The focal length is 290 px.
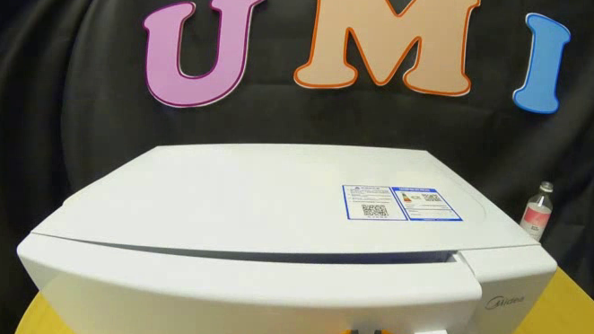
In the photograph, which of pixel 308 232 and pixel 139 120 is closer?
pixel 308 232

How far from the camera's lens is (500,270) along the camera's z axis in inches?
4.57

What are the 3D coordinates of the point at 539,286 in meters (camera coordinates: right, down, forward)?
(0.150, 0.081, 0.116)

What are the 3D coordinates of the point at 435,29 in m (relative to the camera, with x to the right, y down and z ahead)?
(0.236, -0.313, 0.444)

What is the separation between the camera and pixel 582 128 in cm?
42.7

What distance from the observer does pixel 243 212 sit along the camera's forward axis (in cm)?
18.4

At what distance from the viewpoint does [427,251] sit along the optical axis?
137 millimetres

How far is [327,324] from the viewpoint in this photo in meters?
0.116

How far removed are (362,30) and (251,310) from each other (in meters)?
0.524

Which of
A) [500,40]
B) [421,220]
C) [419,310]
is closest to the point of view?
[419,310]

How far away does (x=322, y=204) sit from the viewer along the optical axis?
0.195m

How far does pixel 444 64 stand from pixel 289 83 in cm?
29.8

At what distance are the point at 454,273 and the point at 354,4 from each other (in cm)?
53.1

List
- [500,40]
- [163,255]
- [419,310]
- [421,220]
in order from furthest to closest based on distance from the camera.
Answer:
[500,40] > [421,220] > [163,255] > [419,310]

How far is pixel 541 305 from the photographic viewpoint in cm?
28.3

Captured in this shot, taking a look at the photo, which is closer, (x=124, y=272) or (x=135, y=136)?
(x=124, y=272)

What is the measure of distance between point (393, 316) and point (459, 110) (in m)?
0.525

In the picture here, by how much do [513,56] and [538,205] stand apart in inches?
14.21

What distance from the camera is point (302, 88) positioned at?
0.535 metres

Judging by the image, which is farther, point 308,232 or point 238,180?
point 238,180

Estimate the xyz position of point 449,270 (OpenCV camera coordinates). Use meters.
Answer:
(0.076, 0.059, 0.121)

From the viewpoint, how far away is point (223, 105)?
0.575 meters

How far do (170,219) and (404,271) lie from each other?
148 mm
